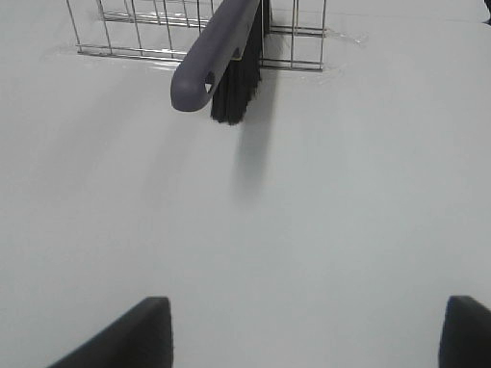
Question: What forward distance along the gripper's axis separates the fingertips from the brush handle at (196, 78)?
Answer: 10.4in or so.

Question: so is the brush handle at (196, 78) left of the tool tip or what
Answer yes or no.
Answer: yes

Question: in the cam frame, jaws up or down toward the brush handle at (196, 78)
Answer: Up, in its own frame.

